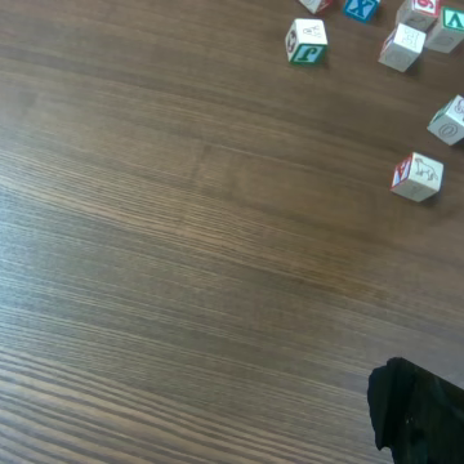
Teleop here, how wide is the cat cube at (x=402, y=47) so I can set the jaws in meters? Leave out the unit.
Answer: 0.035
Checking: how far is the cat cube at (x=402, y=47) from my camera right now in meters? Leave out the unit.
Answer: 0.425
